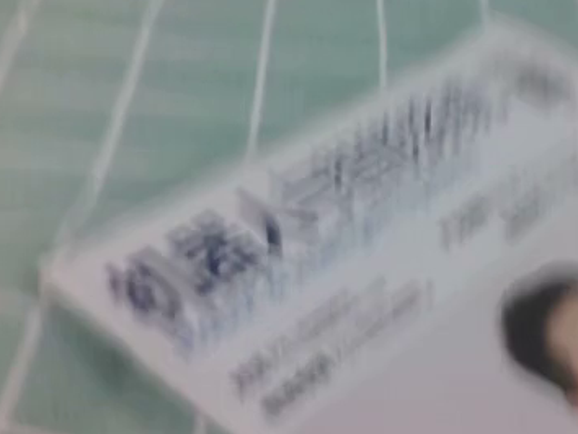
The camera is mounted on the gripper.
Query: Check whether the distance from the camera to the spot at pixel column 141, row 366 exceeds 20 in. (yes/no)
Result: no
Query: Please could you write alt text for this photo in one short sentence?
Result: A blurry close-up of a white printed item with dark text and part of a picture on it.
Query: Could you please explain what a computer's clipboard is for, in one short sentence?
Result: It temporarily holds copied or cut content so that it can be pasted elsewhere.
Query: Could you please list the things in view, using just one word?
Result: Card
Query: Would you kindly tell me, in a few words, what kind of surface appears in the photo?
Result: A green surface with pale lines
